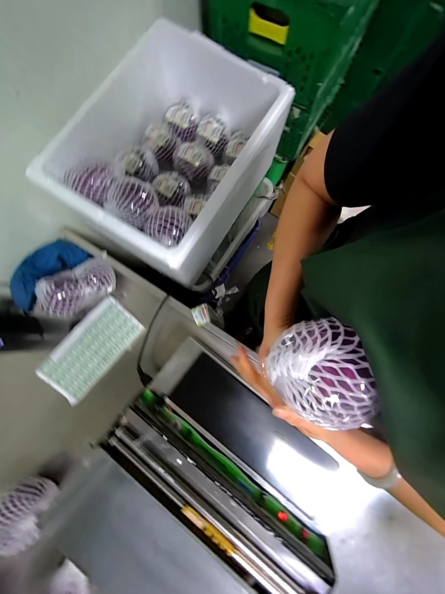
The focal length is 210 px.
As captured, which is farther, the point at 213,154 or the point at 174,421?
the point at 213,154

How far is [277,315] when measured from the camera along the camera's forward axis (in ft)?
0.989

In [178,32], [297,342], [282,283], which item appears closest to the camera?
[297,342]

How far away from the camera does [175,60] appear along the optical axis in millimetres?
593

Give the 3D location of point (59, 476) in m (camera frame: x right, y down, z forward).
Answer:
(-0.413, 0.456, 0.542)

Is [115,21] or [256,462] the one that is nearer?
[256,462]

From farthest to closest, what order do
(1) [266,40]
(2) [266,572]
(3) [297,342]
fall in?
(1) [266,40] > (2) [266,572] > (3) [297,342]

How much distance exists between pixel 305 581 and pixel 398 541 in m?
0.348

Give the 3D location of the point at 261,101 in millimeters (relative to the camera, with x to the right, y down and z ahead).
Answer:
(110, -554, 605)

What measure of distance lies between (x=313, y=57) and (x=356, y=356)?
2.854 feet

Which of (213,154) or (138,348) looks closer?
(138,348)

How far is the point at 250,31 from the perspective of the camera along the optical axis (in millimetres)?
631

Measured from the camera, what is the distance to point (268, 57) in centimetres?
65.1

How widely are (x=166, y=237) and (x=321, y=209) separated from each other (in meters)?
0.336

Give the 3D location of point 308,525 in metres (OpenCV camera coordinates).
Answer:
(0.179, 0.473, 0.444)

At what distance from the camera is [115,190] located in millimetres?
479

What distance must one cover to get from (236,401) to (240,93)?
0.844 metres

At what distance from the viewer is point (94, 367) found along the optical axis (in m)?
0.582

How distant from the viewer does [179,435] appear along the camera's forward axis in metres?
0.449

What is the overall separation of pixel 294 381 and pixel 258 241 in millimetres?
1377

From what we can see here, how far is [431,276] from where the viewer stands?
5.55 inches

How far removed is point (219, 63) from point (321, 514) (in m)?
1.184

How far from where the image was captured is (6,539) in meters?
0.429
